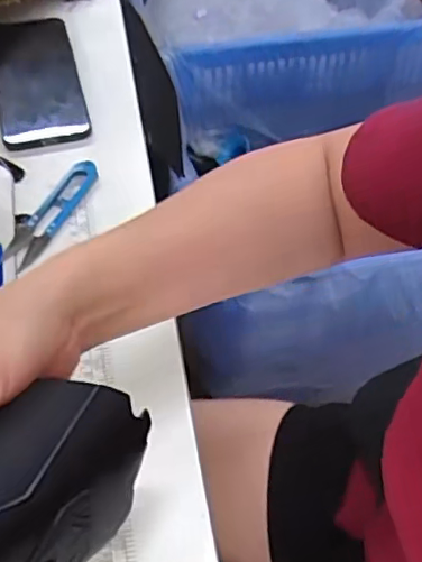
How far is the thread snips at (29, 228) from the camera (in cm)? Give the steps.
Opposite edges: (86, 160), (6, 260)
True size ≈ 10.6 cm
Size in pixels = sqrt((86 - 6)^2 + (260 - 160)^2) = 128 px
Focal length ≈ 650 px
Distance from the camera = focal length * true size / size in pixels = 650 * 10.6 / 128 = 53.8 cm
